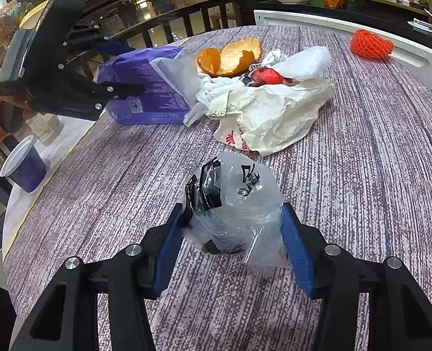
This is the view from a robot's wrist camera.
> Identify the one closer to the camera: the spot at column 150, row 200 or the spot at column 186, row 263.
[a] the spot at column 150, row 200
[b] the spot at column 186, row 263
b
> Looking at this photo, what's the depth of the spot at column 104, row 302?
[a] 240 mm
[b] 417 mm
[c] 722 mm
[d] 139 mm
d
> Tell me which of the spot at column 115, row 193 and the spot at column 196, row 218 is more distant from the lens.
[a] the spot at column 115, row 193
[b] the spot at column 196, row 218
a
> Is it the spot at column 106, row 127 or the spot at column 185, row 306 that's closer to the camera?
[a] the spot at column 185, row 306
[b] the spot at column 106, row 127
a
